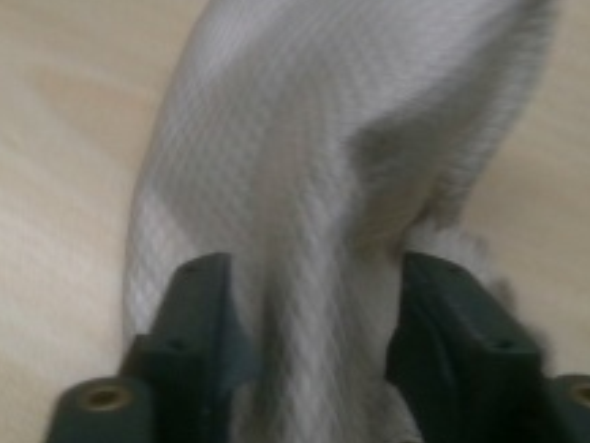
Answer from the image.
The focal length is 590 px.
- Which of the point at <172, 297> and the point at <564, 199> is the camera farther from?
= point at <564, 199>
- Report the depth value at the point at <354, 264>. (Unit: mm) Leave out the unit.
= 87
- How far away does the point at <343, 145> sit from the point where this was shot in mm? Leave out the unit.
= 84
